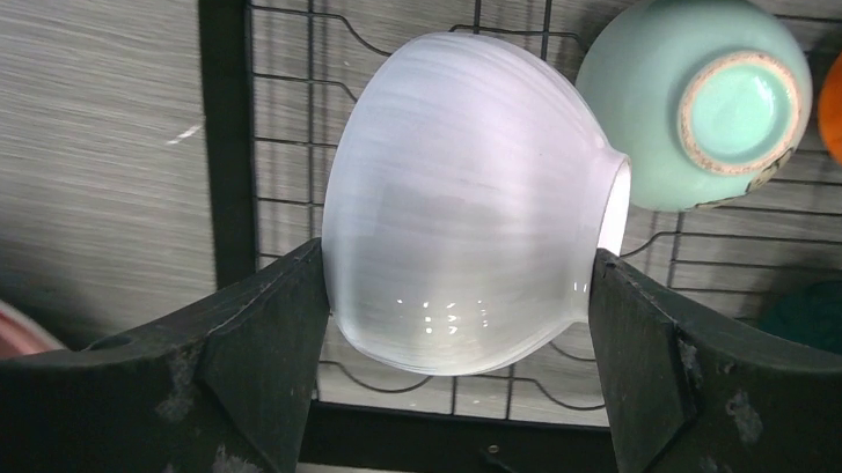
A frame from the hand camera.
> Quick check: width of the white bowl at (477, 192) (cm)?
A gripper closing on the white bowl at (477, 192) needs an opening of about 8.2 cm.
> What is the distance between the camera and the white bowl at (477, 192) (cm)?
From the lens, the white bowl at (477, 192) is about 12.2 cm away.
